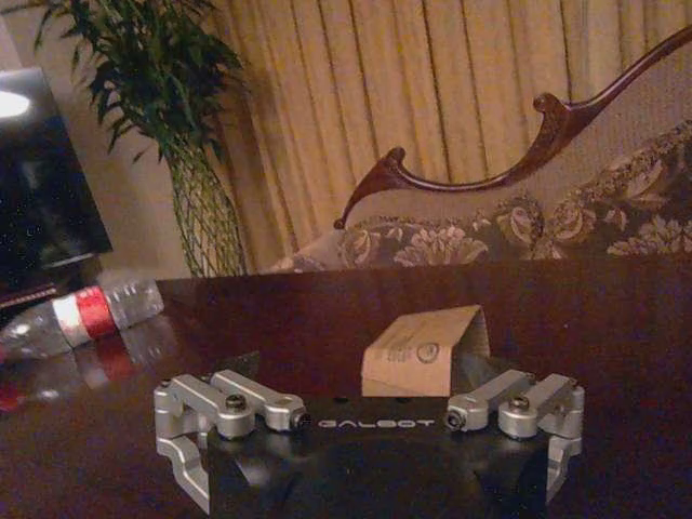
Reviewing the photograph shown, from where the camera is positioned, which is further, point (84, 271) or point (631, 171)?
point (84, 271)

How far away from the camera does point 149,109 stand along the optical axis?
6.146ft

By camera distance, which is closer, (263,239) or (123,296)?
(123,296)

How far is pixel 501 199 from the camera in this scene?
1.50 metres

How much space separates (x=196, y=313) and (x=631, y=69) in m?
1.46

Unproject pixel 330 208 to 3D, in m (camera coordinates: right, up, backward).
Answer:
(-0.071, 0.326, -2.543)

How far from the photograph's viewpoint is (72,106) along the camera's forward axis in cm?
237.5

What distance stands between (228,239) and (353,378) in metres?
2.00

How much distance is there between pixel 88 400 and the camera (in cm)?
37.8

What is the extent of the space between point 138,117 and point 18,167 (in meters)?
0.66

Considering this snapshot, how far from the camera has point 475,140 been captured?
2031 mm

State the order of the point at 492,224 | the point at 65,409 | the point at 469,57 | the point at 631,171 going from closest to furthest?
the point at 65,409, the point at 631,171, the point at 492,224, the point at 469,57

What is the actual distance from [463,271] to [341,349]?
188 mm

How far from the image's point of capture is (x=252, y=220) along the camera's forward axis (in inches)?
110.43

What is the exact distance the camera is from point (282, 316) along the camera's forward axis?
470 millimetres

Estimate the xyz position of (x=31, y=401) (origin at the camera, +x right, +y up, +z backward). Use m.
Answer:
(-0.297, -0.133, -0.400)

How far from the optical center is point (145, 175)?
2.73 metres

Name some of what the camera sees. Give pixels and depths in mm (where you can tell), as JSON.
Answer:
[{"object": "floral sofa", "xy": [508, 222], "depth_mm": 1353}, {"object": "clear plastic bottle", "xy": [76, 316]}, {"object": "small tan box", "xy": [424, 353], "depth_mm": 225}, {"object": "potted plant", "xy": [163, 120], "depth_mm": 1931}, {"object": "dark glossy table", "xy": [562, 325], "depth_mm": 330}]
